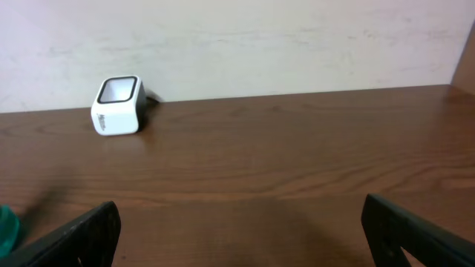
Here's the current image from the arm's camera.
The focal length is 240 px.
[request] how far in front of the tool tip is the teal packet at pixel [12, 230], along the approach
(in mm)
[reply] 135 millimetres
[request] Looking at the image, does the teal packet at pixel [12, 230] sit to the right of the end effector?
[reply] no
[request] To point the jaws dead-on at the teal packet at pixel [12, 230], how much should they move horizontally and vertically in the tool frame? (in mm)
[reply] 265 millimetres to the left; 152 millimetres down
